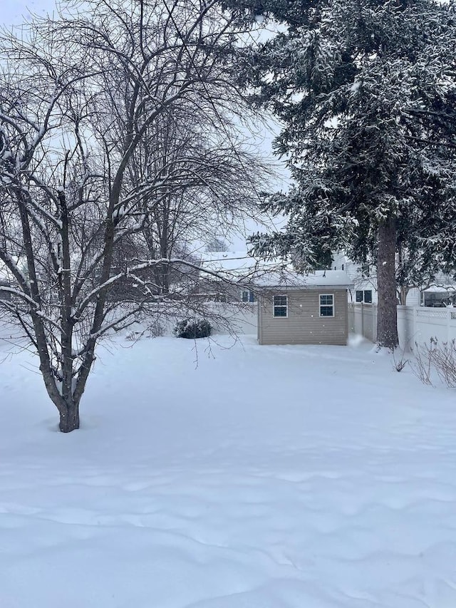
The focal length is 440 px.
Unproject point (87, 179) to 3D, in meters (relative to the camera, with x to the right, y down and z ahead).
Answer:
(-1.77, -1.56, 5.55)

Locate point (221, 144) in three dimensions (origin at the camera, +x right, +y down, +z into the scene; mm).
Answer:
(-88, -2070, 5719)

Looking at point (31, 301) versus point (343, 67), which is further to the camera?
point (343, 67)

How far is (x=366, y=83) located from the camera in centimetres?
1001

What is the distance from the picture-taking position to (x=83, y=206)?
20.6 feet

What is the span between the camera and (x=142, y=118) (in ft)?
18.4

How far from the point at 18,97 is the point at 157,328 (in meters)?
11.2

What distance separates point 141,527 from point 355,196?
34.8 feet

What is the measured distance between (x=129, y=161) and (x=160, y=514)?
490 cm

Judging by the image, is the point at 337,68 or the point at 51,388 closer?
the point at 51,388

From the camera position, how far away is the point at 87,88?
17.9 ft

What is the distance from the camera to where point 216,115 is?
525cm

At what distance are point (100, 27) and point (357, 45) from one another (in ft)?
27.7

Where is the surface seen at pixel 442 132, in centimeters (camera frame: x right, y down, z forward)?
(581, -463, 1193)

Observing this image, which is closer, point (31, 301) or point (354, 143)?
point (31, 301)

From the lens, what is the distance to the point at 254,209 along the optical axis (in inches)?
230

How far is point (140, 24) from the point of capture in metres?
5.00

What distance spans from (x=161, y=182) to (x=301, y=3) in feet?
31.9

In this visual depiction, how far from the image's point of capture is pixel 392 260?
41.3 feet

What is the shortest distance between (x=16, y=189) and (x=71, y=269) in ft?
4.76

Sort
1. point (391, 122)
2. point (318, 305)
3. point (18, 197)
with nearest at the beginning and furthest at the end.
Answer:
point (18, 197) < point (391, 122) < point (318, 305)

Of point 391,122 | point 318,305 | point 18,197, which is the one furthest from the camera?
point 318,305

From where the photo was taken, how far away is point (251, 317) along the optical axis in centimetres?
1880
